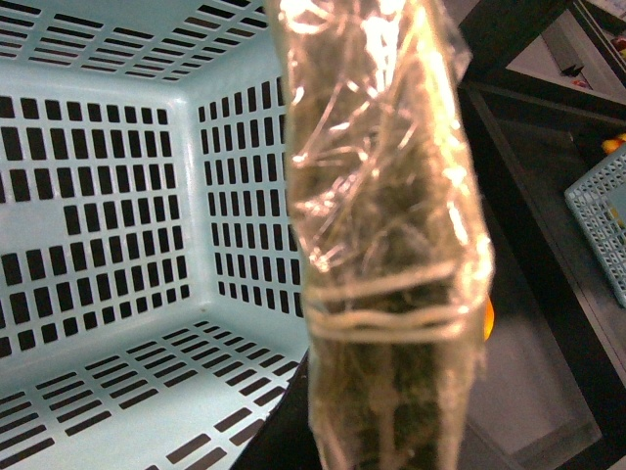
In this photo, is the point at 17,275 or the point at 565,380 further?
the point at 565,380

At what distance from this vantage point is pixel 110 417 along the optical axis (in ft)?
0.75

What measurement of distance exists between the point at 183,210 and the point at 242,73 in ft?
0.41

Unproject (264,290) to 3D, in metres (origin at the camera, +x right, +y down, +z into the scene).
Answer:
(-0.038, 0.039, 0.306)

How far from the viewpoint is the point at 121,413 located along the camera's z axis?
231 mm

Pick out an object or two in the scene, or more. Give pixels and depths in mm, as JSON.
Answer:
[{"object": "basket wall", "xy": [108, 195], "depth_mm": 295}]

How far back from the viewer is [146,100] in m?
0.31

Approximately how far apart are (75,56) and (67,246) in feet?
0.42

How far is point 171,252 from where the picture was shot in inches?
13.09

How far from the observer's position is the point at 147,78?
295 millimetres

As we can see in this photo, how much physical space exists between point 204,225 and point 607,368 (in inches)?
29.44

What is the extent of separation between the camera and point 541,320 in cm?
76.2

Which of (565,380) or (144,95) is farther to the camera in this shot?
(565,380)

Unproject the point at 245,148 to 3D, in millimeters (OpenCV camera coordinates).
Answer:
(-52, -70, 299)

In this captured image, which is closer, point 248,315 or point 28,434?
point 28,434

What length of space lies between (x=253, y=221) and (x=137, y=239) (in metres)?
0.10

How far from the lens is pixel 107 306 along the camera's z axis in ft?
0.99

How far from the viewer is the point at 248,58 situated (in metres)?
0.27
